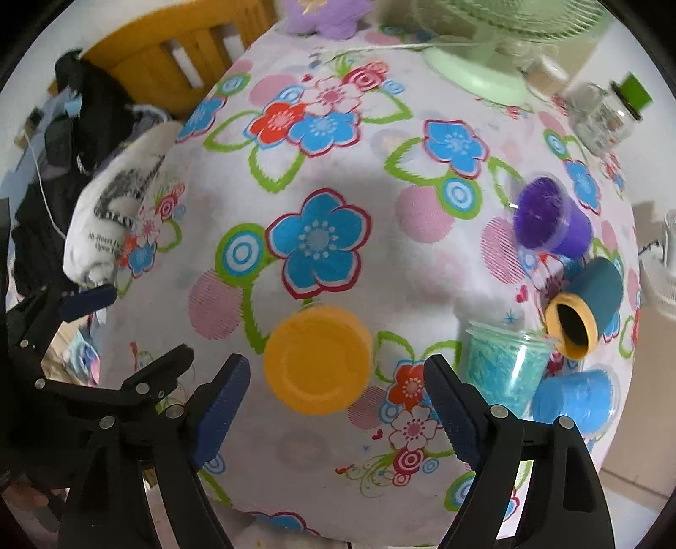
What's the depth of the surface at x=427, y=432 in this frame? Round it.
0.19 m
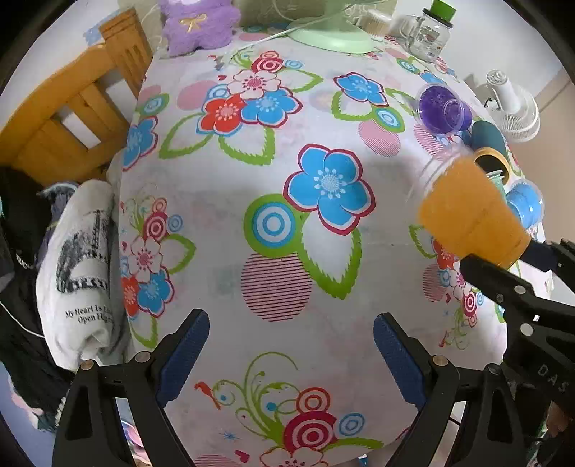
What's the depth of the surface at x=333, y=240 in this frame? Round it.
0.19 m
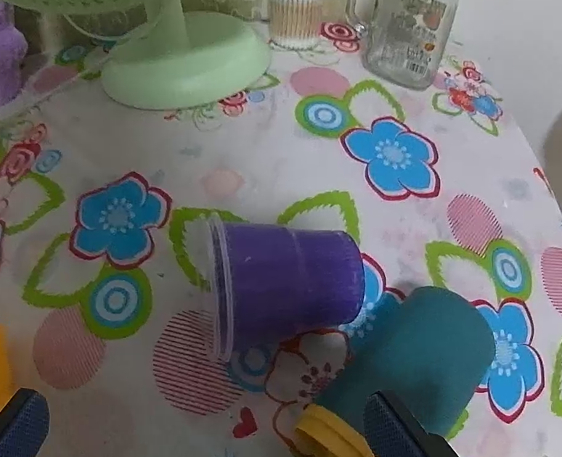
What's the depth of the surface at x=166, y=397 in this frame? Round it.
0.19 m
